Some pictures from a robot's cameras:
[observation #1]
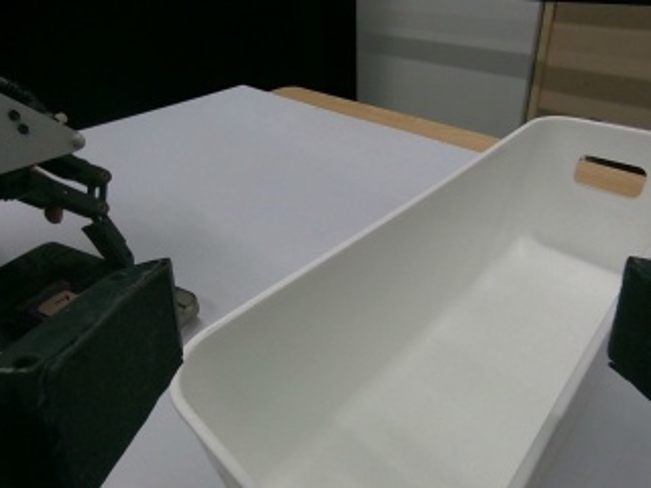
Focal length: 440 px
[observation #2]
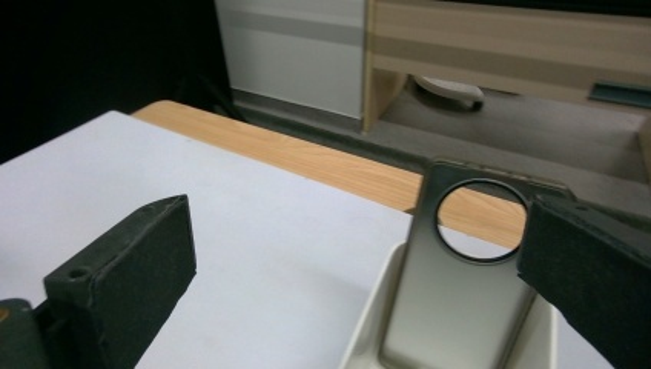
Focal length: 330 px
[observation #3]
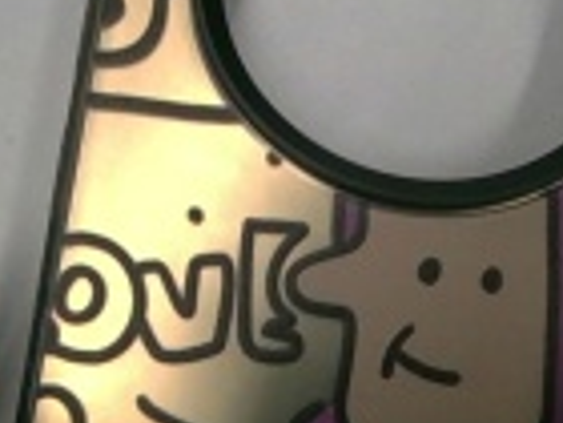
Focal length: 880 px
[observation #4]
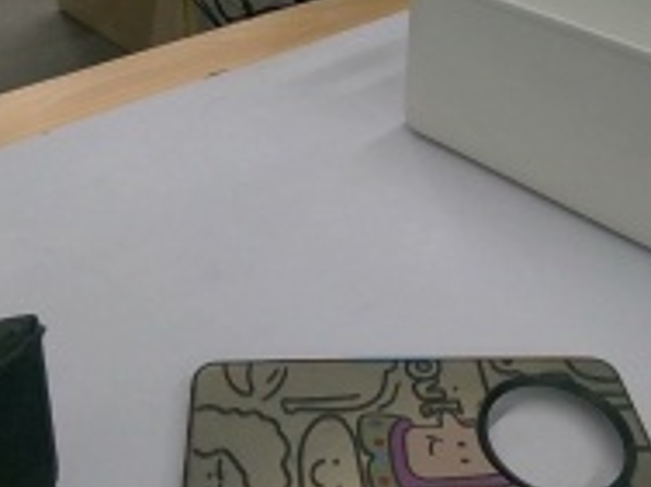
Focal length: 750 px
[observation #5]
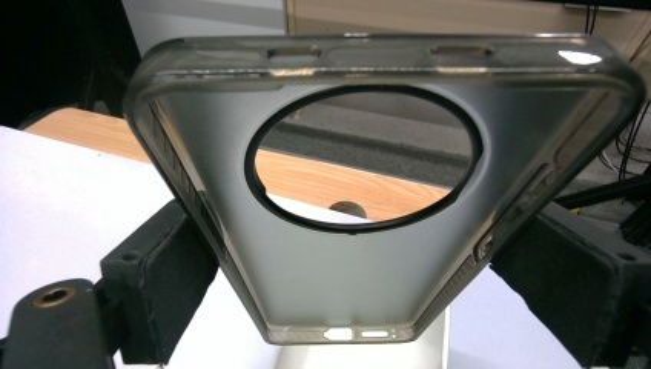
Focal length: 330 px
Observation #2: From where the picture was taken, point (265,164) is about 455 millimetres away.
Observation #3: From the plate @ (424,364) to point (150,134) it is 40 millimetres.
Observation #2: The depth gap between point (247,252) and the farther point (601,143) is 1085 millimetres.
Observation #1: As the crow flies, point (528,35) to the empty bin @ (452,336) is 1391 millimetres.
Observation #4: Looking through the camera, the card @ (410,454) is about 251 millimetres away.
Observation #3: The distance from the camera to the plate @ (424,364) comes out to 95 millimetres.
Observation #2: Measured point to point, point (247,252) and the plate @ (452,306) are 204 millimetres apart.
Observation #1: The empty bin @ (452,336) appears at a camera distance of 250 millimetres.
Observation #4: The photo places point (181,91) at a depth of 474 millimetres.
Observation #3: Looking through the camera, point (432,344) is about 95 millimetres away.
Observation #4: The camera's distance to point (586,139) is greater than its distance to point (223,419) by 100 millimetres.
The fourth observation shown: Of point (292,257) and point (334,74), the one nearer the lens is point (292,257).
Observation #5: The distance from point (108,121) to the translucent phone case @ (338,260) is 606 millimetres.
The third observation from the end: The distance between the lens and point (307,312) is 95 millimetres.
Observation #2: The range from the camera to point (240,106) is 1869 millimetres.
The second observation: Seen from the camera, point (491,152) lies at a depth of 1419 millimetres.
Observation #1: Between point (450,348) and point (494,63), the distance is 1438 millimetres.
